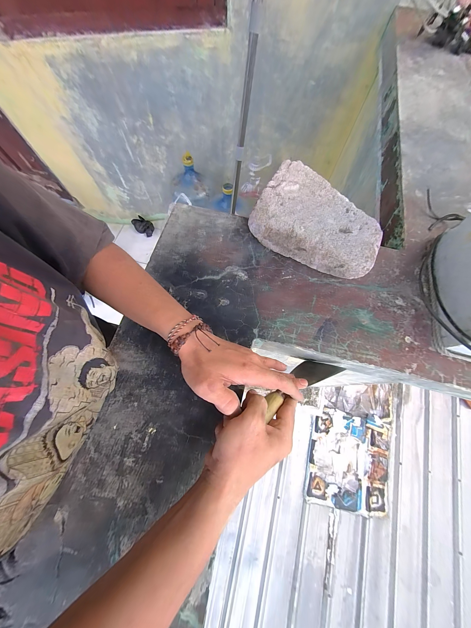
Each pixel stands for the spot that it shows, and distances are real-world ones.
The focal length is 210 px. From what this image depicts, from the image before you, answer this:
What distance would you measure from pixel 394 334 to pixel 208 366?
28.8 cm

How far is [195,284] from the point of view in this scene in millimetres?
339

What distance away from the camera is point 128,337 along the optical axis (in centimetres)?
30.7

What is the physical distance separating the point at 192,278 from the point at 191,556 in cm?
30.9

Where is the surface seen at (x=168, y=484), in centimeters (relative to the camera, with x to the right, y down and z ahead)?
(-7.8, 20.2, 24.2)

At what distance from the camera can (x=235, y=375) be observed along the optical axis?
219 millimetres

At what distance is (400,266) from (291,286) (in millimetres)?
197

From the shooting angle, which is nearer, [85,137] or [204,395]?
[204,395]

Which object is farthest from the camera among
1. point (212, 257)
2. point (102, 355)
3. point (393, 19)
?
point (393, 19)

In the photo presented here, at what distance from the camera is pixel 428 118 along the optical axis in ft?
1.754

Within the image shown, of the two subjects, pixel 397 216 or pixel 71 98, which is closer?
pixel 397 216

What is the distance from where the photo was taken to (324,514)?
1.785 metres

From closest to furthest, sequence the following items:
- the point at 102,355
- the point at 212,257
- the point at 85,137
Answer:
the point at 102,355, the point at 212,257, the point at 85,137

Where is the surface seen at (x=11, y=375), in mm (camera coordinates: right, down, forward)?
(-168, 47, 157)

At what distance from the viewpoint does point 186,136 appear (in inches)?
46.05

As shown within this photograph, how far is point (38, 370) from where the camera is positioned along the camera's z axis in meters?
0.176

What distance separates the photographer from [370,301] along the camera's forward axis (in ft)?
1.088

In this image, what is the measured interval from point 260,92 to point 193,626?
1700mm

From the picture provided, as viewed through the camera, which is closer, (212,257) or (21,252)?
(21,252)

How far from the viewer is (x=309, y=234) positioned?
11.58 inches

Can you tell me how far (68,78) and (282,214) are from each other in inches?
51.15

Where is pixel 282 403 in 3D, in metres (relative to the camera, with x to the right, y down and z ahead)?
(0.057, 0.109, 0.250)

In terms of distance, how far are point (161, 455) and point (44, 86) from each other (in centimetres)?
152.4
